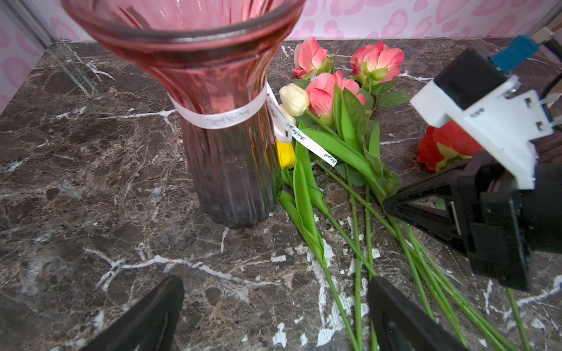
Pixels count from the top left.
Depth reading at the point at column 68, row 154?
28.6cm

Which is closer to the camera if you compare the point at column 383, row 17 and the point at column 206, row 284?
the point at column 206, row 284

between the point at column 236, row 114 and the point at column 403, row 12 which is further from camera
the point at column 403, row 12

